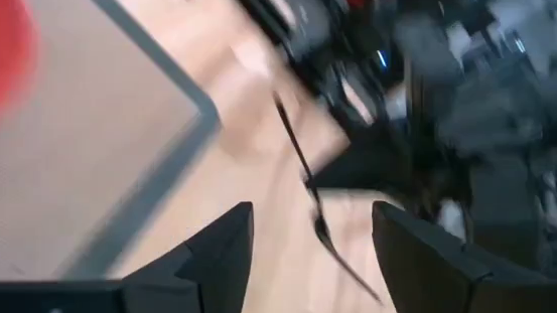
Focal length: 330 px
(1) how much further back is the spot at (x=321, y=80) compared to the spot at (x=151, y=279)
(Unit: centimetres) Return JSON.
Solution: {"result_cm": 49.9}
(2) What distance separates the spot at (x=300, y=193) from the spot at (x=321, y=80), in centimetres? Return JSON.
Solution: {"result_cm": 23.8}
(3) What's the depth to the spot at (x=434, y=135), in centimetres? Return JSON.
Solution: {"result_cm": 20.0}
